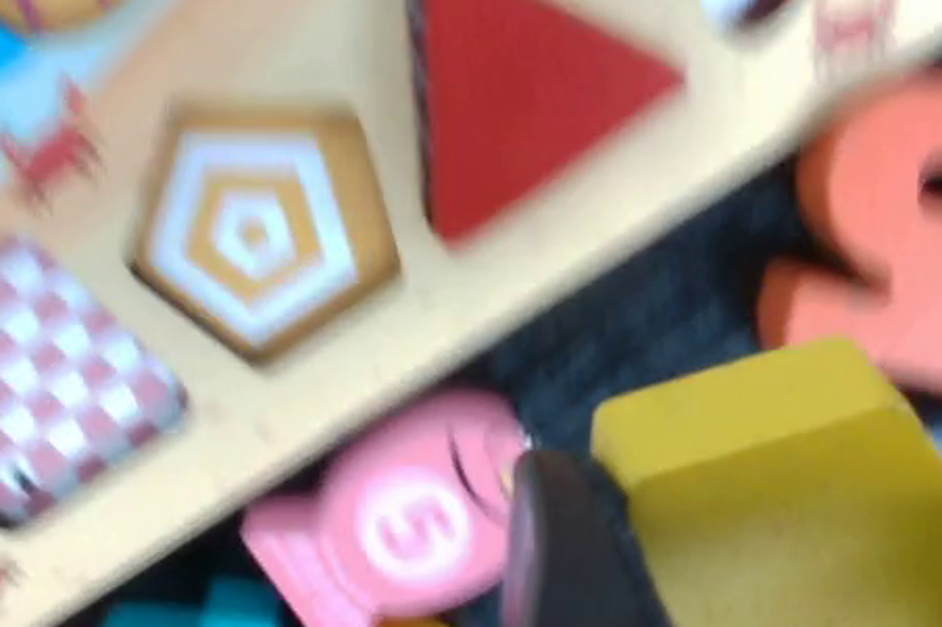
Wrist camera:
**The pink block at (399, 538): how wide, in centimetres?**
2.5

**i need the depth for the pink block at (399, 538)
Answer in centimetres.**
17.1

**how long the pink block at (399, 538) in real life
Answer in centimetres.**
3.9

